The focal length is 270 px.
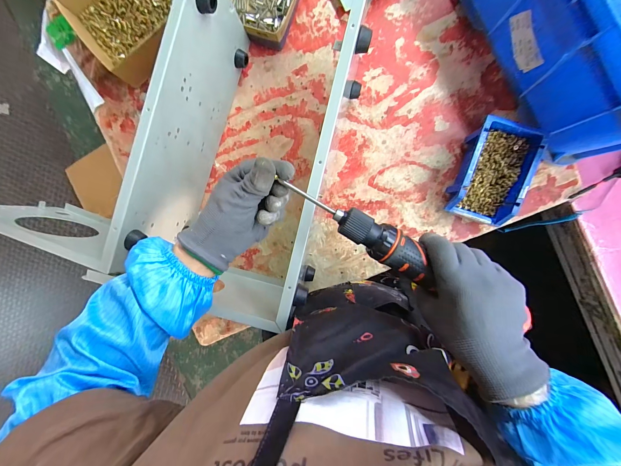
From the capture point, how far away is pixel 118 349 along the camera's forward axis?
261 millimetres

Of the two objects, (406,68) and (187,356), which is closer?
(406,68)

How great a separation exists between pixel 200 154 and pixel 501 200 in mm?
538

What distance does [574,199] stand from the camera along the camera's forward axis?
0.486 meters

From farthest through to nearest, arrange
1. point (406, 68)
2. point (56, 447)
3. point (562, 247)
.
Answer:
point (562, 247) → point (406, 68) → point (56, 447)

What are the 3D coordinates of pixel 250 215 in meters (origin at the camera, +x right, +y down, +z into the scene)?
(-0.063, -0.018, 0.282)

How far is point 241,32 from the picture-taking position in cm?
49.1

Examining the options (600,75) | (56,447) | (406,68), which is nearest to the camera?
(56,447)

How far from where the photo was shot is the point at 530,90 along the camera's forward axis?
43.5 centimetres

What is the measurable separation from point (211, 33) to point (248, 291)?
45.1 cm

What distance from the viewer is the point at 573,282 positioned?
0.575 m

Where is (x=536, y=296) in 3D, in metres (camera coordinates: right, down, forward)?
(0.614, 0.174, 0.732)

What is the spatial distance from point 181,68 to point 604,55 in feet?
1.754

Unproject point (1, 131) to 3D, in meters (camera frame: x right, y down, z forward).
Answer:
(-1.835, -0.603, 1.598)

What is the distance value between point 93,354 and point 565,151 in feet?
2.293

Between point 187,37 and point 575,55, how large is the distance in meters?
0.514

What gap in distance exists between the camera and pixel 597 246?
496 millimetres

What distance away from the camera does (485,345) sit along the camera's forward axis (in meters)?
0.240

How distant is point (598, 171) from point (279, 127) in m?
0.579

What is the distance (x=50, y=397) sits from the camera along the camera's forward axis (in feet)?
0.748

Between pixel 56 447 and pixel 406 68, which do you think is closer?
pixel 56 447

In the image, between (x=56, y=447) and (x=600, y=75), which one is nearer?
(x=56, y=447)

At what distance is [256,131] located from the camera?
547 millimetres
